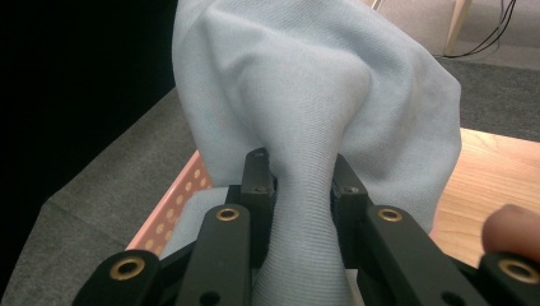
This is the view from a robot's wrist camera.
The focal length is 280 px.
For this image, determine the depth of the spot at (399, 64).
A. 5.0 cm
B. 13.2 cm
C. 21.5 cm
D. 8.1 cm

B

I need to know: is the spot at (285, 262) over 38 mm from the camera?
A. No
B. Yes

B

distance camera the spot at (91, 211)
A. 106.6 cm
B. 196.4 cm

A

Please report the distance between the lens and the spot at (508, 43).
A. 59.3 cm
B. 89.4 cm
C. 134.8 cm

C

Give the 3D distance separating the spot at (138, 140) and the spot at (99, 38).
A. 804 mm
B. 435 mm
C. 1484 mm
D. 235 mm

B

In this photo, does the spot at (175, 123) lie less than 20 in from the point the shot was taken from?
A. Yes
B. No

B

